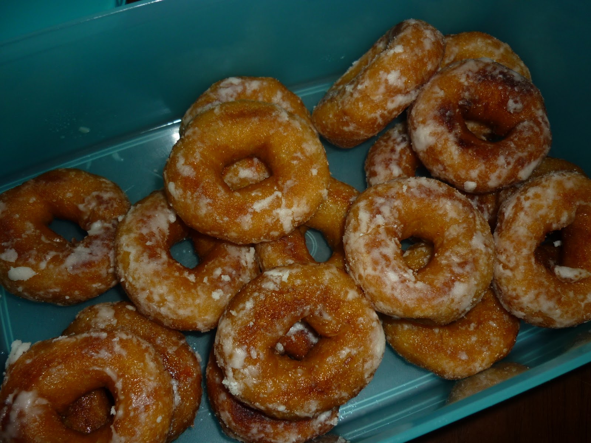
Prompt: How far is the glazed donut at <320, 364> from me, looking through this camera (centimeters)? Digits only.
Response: 32.7

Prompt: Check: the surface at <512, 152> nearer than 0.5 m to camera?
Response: Yes

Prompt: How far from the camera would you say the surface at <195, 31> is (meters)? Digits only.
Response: 0.397

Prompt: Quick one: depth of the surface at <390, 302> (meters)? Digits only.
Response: 0.328

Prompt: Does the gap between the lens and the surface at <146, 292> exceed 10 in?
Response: Yes

